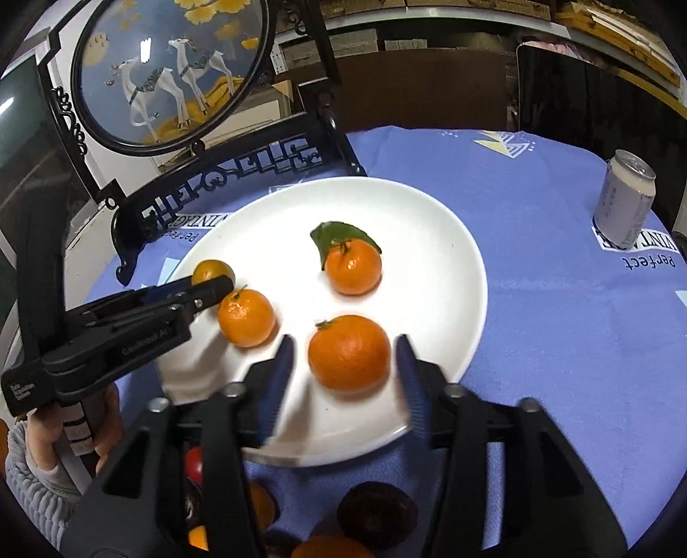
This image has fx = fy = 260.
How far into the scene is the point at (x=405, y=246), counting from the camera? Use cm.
It's 21.1 cm away.

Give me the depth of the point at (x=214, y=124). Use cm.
I'd estimate 26.7 cm.

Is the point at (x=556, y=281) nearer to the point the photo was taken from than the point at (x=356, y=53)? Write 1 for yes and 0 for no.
1

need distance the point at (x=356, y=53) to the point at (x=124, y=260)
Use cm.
The distance is about 100.7 cm.

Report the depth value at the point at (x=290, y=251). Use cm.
Roughly 24.3 cm from the viewpoint.

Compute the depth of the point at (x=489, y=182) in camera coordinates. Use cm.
It's 26.6 cm away.

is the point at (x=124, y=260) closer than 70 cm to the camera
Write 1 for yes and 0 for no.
1

